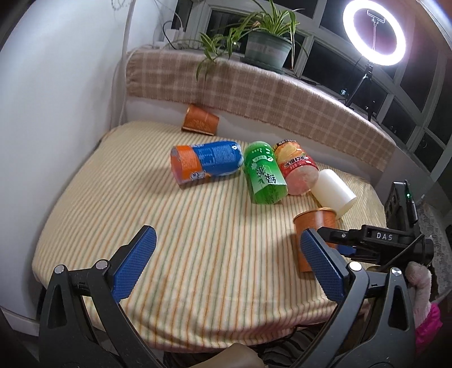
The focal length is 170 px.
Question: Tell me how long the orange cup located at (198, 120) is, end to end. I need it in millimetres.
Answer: Approximately 82 mm

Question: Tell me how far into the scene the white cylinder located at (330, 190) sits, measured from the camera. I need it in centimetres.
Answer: Approximately 30.1 cm

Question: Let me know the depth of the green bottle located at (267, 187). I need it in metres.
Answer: Approximately 0.271 m

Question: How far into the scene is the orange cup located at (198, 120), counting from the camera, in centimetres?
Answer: Approximately 39.7 cm

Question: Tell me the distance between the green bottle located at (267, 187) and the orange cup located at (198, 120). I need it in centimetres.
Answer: Approximately 23.8 cm

